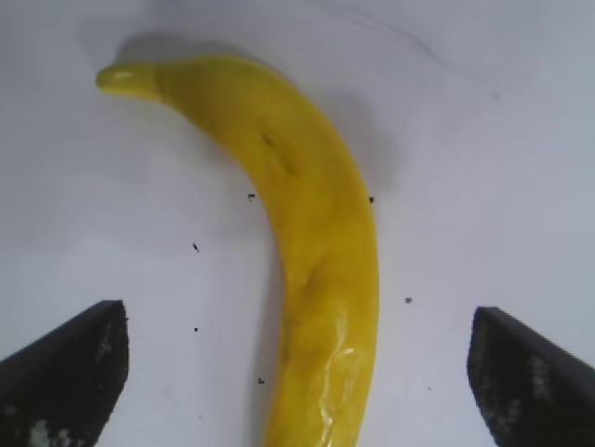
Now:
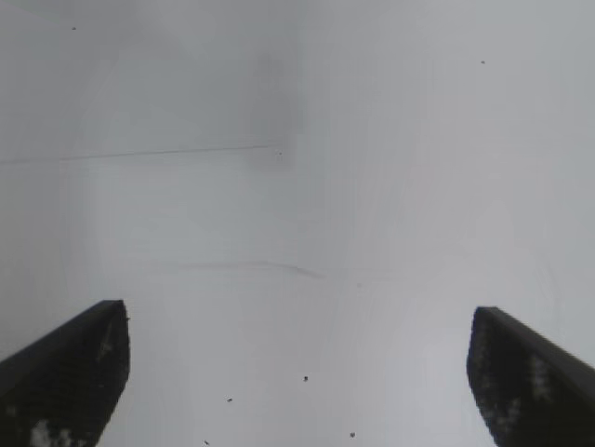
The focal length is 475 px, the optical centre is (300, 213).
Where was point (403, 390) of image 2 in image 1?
[488, 241]
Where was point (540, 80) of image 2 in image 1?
out of view
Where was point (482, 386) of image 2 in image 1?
on the gripper
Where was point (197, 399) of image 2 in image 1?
[191, 163]
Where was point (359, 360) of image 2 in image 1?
[441, 180]
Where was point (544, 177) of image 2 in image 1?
out of view
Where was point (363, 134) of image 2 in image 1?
out of view
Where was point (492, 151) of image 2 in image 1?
out of view
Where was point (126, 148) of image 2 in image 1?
out of view
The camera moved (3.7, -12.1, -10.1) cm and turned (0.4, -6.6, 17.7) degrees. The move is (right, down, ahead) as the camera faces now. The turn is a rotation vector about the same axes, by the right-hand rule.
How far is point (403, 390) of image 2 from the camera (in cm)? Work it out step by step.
Same point in image 1: (488, 241)
Lens distortion: small
With the camera's turn undone = (488, 241) rotated by (-0.4, 6.6, -17.7) degrees = (554, 175)
Parallax in y = 175 - 390 = -215 px
Pixels from centre = 175 - 213 = -38 px
Depth = (focal length * move down - pixels from centre * move ahead) / parallax = (475 * (-12.1) - (-38) * (-10.1)) / (-215) = (-5747.5 - 383.8) / (-215) = -6131.3 / (-215) = 28.5 cm
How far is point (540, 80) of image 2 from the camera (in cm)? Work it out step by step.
Same point in image 1: out of view, so can't triangulate
Depth by eye ~ 28.2 cm
